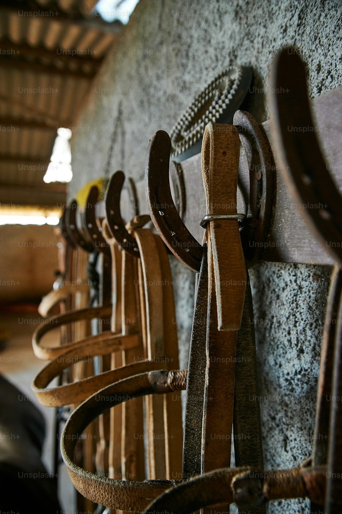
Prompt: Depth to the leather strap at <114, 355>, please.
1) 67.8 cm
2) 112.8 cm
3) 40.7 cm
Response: 1

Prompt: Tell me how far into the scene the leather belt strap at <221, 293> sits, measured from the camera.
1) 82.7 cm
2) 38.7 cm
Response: 2

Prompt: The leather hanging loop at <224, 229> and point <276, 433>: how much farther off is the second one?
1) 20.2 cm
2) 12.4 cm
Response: 2

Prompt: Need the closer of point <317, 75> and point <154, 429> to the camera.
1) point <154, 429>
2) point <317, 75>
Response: 2

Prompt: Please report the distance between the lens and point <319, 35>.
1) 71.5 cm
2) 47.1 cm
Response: 2

